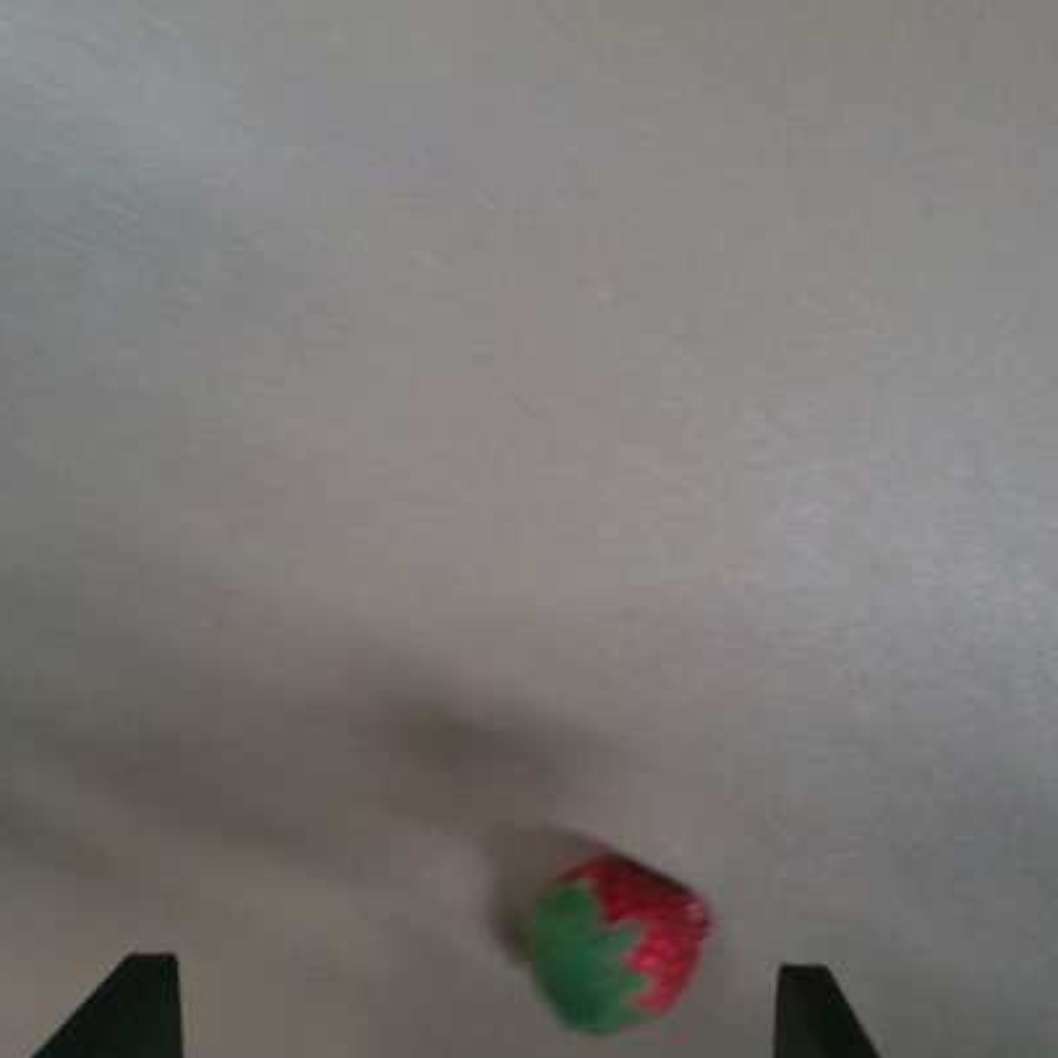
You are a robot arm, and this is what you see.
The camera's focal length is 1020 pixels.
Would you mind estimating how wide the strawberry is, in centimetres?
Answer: 3 cm.
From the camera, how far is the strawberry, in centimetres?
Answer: 19 cm.
